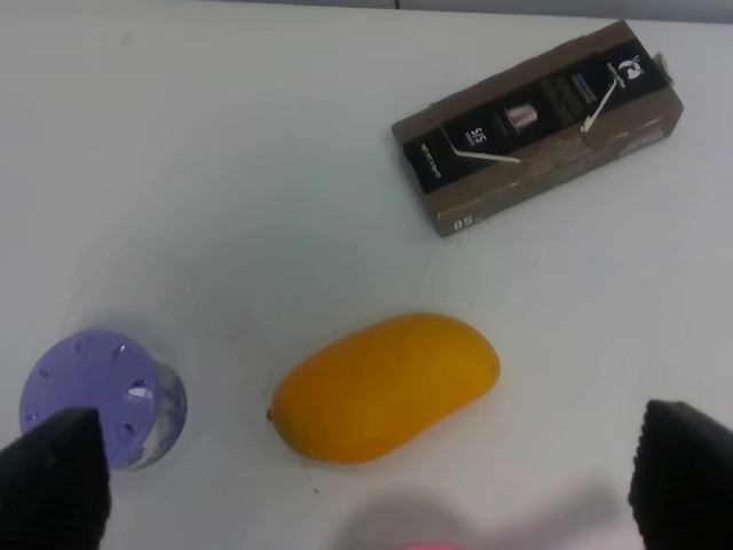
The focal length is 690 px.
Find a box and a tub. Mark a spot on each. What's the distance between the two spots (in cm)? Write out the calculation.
Box: pixel (537, 125), depth ≈ 38.1 cm
Tub: pixel (103, 395), depth ≈ 36.1 cm
Offset in the image plane ≈ 27.2 cm
Depth offset = 38.1 − 36.1 = 2.0 cm
Distance = √(offset in the image plane² + depth offset²) = √(27.2² + 2.0²) = 27.3 cm
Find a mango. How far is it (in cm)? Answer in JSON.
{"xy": [385, 386], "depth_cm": 33.6}
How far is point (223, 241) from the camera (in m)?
0.44
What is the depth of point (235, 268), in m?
0.43
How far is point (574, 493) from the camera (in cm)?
35.7
